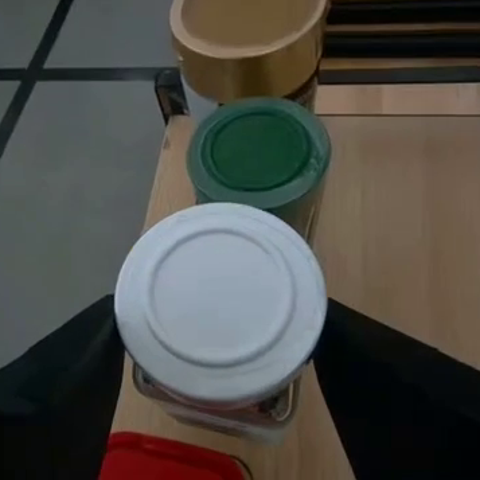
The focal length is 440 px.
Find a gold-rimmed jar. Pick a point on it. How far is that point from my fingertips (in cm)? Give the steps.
Where the fingertips would meet: pixel (219, 318), depth ≈ 11.0 cm
Gold-rimmed jar: pixel (248, 46), depth ≈ 15.8 cm
Ahead = object depth - fingertip depth = 15.8 - 11.0 = 4.8 cm
Right of the fingertips ≈ 1.5 cm
Down from the fingertips ≈ -9.1 cm
Total distance = sqrt(ahead^2 + right^2 + down^2) = sqrt(4.8^2 + 1.5^2 + (-9.1)^2) = 10.4 cm
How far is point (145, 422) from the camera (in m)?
0.209
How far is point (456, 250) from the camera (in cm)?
21.6
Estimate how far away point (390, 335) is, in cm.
8.2
